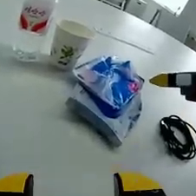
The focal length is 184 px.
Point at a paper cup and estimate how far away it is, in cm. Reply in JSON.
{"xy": [70, 43], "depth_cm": 30.1}
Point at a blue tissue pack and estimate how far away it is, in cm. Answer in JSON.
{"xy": [107, 94], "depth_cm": 29.2}
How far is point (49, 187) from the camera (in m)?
0.182
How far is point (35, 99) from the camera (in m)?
0.267
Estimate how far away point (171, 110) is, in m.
0.408
